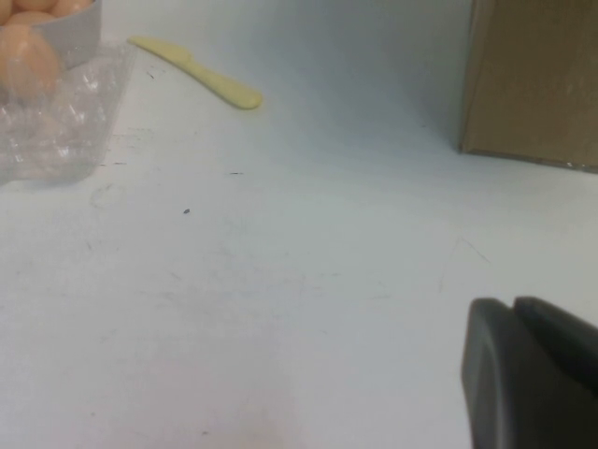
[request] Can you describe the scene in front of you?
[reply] A scuffed white tabletop fills most of the view, with a yellow plastic knife lying towards the back. At the top left is a container of brown, egg-like items beside clear plastic, and a brown cardboard-like box stands at the top right. Part of a dark gripper shows at the lower right.
[request] Report the point-to-point distance between pixel [356, 408] and the box at [57, 131]. (Unit: inches) Round it.
[reply] 11
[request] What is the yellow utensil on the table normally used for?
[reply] Spreading or cutting food
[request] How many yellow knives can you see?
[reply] One
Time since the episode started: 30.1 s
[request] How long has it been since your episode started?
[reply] 30.1 s
